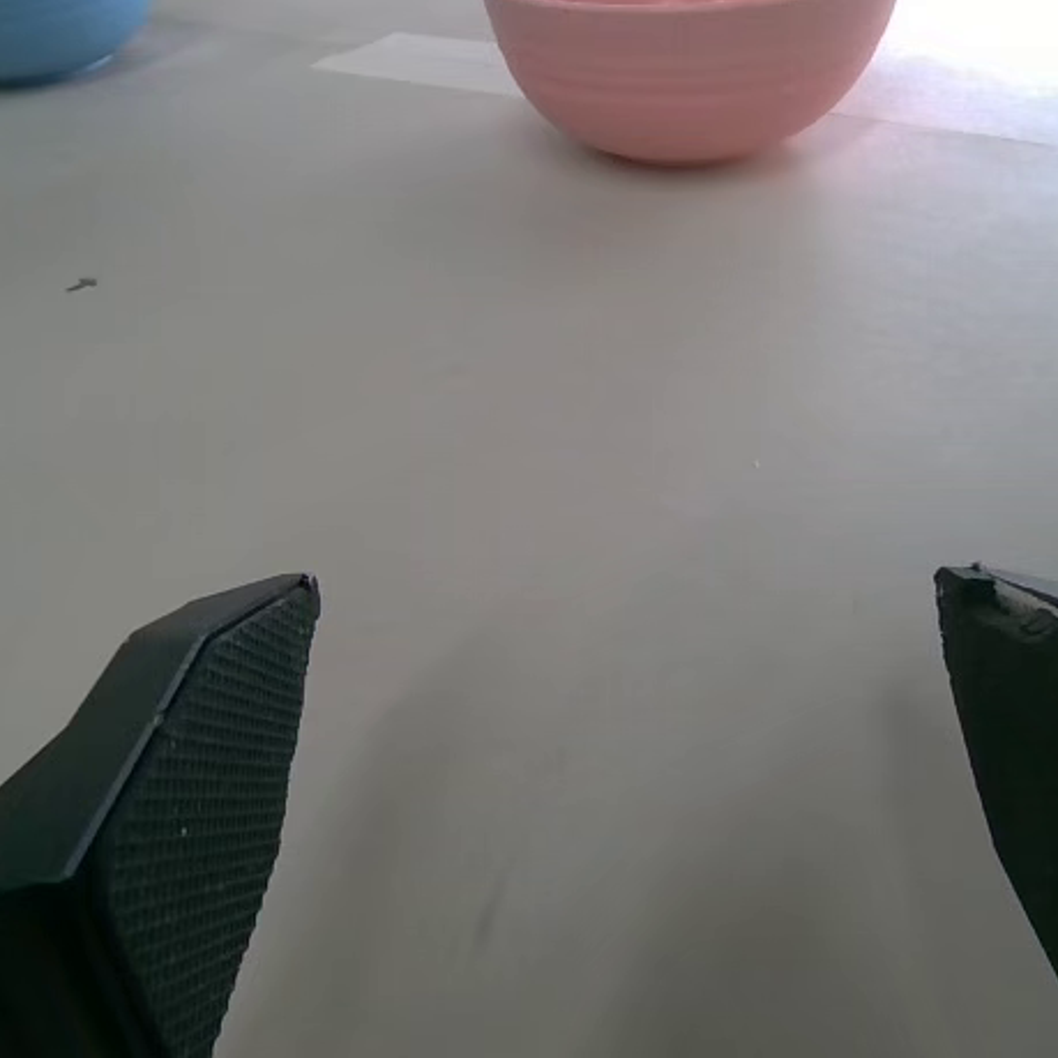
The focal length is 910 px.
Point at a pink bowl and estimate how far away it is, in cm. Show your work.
Position in the image: (641, 72)
Opposite edges: (505, 57), (870, 57)
Size in the image = 870 − 505 = 365 px
Actual size ≈ 10.5 cm
Depth = focal length × actual size / size in the image = 910 × 10.5 / 365 = 26.2 cm
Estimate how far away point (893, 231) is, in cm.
23.6
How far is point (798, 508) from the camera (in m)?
0.160
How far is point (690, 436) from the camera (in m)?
0.178
